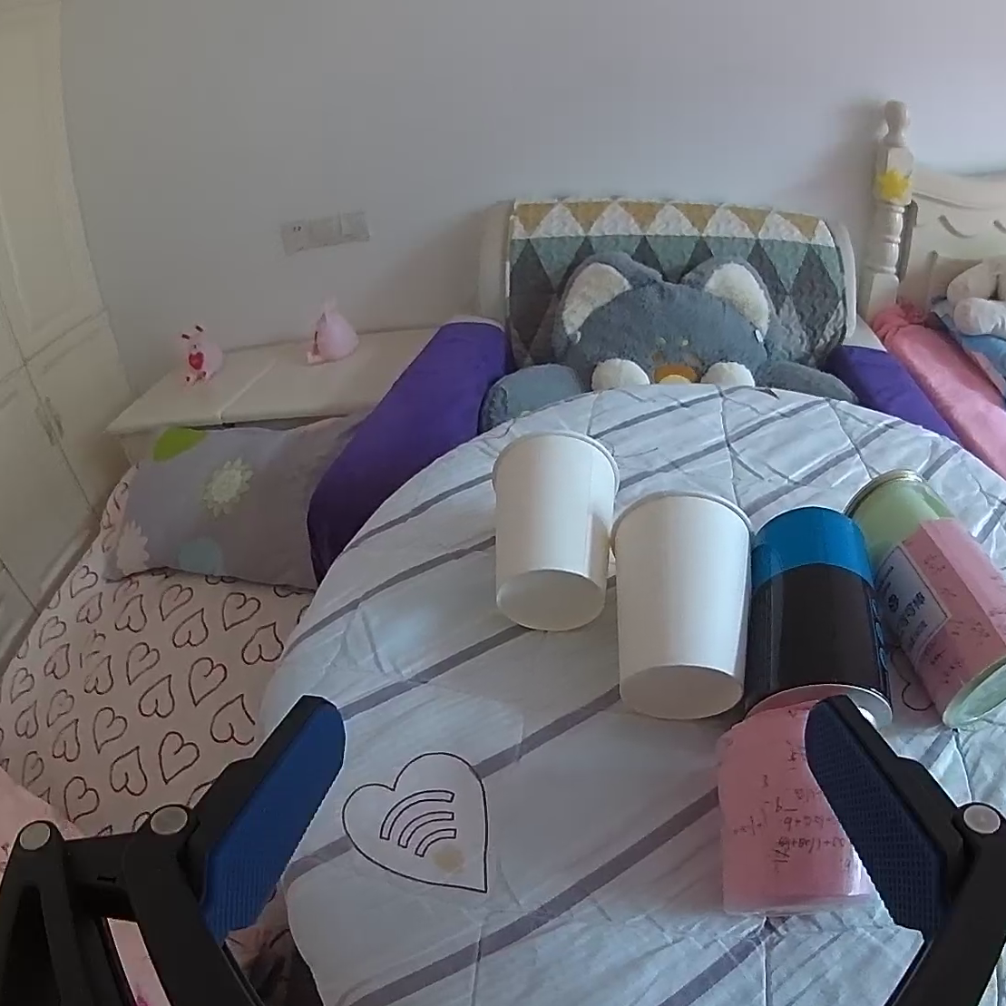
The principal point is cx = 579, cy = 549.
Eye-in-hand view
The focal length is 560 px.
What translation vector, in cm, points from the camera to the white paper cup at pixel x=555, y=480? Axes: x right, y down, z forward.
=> (-0.7, -2.9, 27.8)
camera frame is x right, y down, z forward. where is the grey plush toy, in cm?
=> (9.4, -35.1, 88.6)
